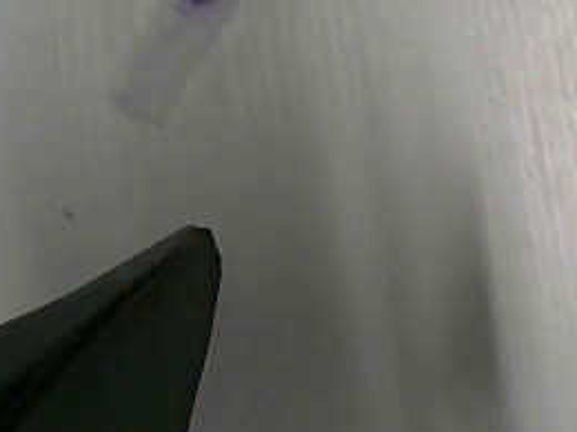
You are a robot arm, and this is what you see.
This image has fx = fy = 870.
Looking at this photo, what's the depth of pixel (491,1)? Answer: Estimated at 0.207 m.
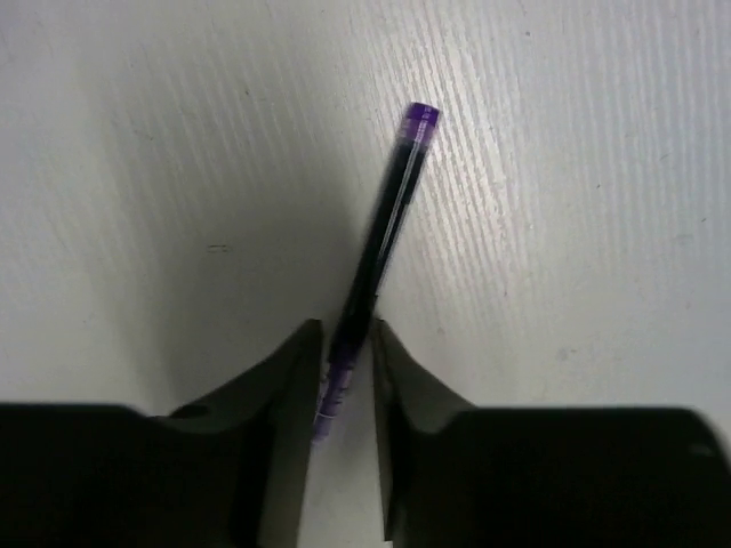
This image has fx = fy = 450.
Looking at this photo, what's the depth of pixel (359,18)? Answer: Estimated at 0.127 m.
